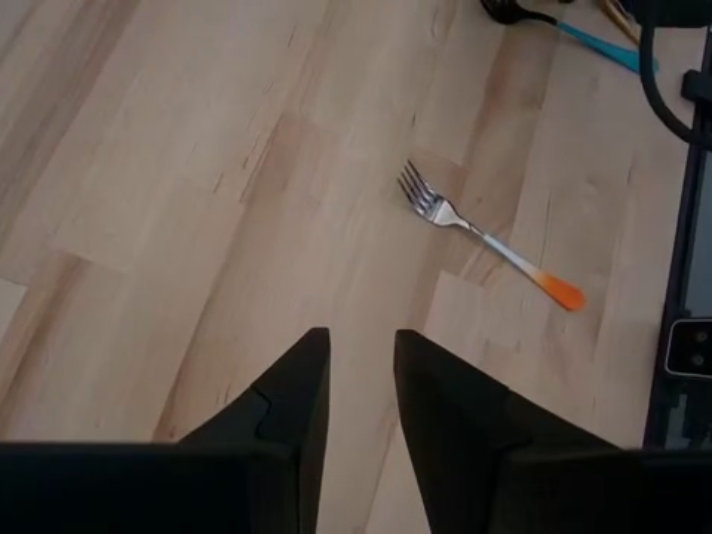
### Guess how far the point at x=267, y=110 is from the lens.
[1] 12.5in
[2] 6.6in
1

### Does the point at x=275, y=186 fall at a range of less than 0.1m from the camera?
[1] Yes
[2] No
2

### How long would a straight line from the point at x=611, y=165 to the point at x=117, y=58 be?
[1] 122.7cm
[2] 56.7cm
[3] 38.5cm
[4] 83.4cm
3

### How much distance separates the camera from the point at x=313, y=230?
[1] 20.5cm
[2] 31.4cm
2

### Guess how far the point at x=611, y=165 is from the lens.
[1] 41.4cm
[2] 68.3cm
1

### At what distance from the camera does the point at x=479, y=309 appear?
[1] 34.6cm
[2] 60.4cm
1

